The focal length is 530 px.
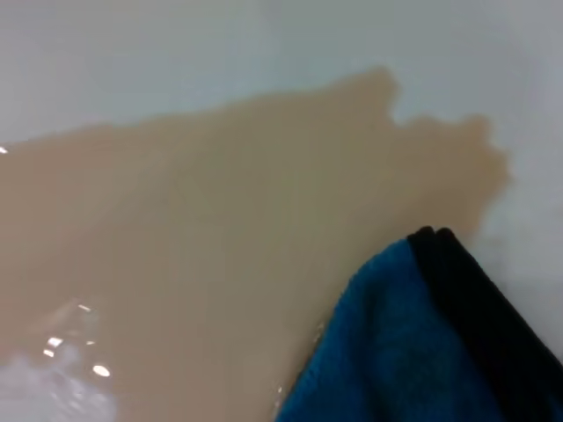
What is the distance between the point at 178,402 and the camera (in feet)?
0.63

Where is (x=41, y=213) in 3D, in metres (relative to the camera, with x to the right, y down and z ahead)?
(-0.093, 0.000, 0.203)

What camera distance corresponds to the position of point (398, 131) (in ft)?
0.69

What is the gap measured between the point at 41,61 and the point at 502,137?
186mm

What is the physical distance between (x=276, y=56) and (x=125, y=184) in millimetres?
77

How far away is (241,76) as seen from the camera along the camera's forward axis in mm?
210

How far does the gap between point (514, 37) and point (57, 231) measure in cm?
19.4

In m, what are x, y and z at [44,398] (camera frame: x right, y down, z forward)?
(-0.087, 0.067, 0.193)

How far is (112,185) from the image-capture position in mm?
205

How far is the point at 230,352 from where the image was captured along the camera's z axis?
19.5 centimetres

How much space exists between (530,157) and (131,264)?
15.8cm

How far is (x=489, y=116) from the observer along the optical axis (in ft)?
0.69

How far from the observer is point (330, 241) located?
0.20 meters

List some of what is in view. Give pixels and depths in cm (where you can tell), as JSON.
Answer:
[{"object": "rag", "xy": [413, 352]}, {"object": "tan liquid", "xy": [194, 229], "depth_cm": 20.2}]

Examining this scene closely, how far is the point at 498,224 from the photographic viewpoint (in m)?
0.20
